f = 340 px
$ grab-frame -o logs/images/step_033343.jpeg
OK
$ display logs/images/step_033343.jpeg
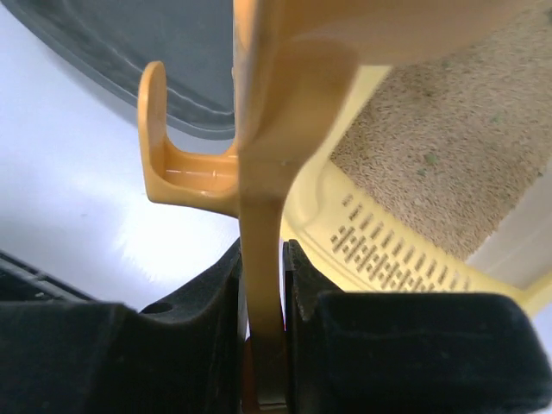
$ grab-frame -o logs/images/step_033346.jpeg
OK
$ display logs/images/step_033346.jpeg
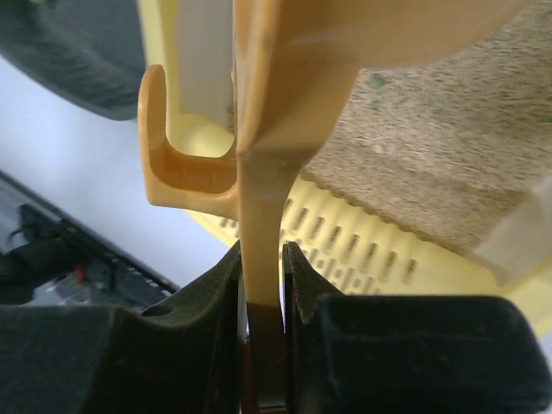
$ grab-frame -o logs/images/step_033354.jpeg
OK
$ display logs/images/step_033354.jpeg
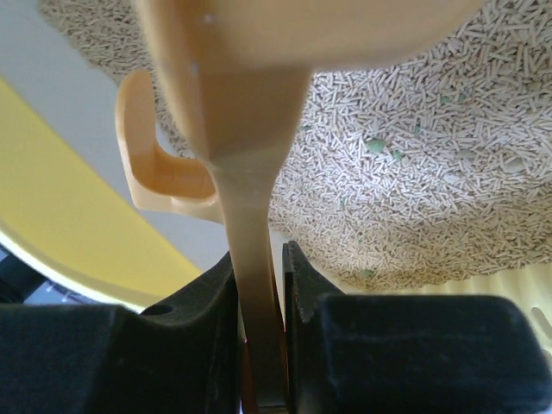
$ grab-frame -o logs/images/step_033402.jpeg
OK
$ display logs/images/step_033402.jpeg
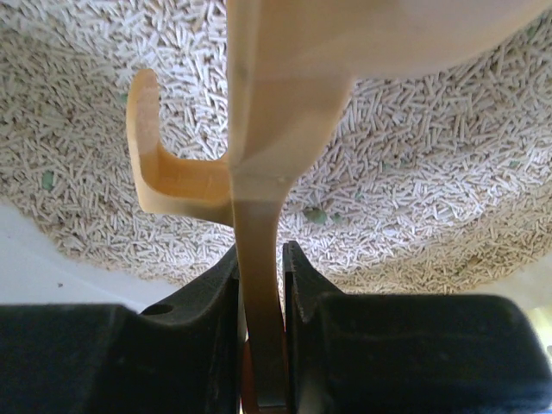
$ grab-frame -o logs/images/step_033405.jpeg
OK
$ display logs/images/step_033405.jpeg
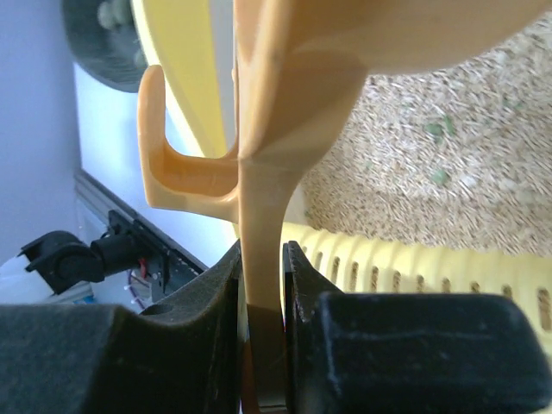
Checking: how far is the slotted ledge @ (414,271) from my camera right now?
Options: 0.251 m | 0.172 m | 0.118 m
0.172 m
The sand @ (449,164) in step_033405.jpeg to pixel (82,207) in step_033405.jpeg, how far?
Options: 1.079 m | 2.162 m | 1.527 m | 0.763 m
0.763 m
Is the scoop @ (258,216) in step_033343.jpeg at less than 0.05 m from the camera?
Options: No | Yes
No
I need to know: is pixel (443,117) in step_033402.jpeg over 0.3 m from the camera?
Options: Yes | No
No
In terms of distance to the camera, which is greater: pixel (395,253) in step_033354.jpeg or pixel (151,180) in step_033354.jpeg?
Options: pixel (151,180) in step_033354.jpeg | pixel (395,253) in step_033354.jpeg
pixel (395,253) in step_033354.jpeg
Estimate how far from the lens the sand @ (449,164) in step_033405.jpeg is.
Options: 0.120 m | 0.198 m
0.198 m
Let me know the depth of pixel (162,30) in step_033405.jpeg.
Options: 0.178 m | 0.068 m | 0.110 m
0.178 m
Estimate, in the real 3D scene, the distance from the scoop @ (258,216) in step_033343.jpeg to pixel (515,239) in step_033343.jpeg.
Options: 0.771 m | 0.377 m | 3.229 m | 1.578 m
0.377 m
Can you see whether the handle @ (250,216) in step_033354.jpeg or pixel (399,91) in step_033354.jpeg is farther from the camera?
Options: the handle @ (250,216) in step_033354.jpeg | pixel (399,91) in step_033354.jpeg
pixel (399,91) in step_033354.jpeg
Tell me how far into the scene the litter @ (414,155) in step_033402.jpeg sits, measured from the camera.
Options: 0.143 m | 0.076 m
0.143 m
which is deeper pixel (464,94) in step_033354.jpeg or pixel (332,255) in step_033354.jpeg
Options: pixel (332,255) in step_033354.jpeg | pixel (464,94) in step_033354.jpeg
pixel (332,255) in step_033354.jpeg
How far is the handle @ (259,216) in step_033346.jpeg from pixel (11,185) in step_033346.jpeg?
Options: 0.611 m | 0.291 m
0.611 m
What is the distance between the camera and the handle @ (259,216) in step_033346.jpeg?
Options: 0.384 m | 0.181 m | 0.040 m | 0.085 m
0.085 m
